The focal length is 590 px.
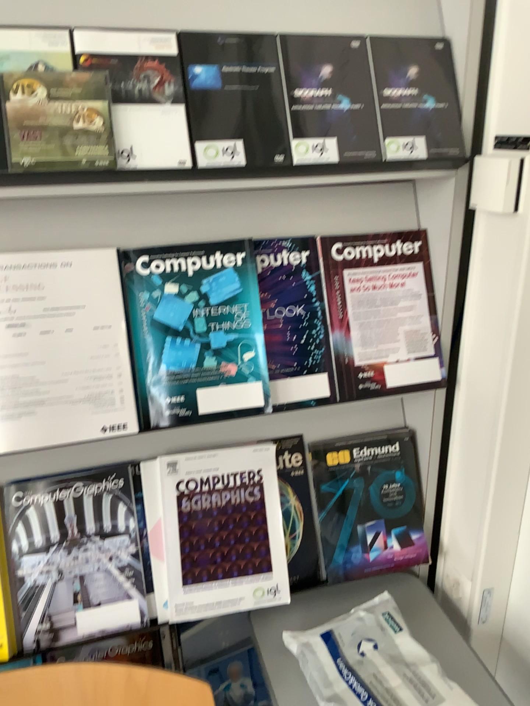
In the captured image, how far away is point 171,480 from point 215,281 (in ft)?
1.18

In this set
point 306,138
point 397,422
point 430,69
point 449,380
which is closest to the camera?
point 306,138

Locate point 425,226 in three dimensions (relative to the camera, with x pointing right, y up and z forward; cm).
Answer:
(28, 21, 101)

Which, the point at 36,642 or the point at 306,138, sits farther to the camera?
the point at 36,642

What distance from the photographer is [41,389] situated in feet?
2.73

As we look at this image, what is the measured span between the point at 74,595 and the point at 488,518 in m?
0.71

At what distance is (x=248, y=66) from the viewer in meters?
0.81

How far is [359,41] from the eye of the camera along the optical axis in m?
0.86

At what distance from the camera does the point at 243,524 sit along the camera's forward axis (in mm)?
1041

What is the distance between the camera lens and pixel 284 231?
969 millimetres

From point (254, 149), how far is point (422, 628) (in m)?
0.85

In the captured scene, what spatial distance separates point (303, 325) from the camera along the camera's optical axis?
952 millimetres

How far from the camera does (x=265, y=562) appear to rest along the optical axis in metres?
1.04

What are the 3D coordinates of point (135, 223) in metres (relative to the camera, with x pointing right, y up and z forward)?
(-0.20, 0.19, 0.91)

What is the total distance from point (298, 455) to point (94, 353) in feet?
1.46

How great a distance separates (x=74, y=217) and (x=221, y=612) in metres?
0.71

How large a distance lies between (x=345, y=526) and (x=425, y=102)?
2.43 feet

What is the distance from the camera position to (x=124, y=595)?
3.27 feet

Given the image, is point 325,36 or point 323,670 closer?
point 325,36

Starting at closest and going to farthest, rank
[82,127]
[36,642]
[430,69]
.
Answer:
[82,127] < [430,69] < [36,642]

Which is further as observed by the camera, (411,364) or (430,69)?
(411,364)

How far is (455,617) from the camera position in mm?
1109

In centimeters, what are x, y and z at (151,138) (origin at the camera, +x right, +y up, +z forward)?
(-15, 27, 77)
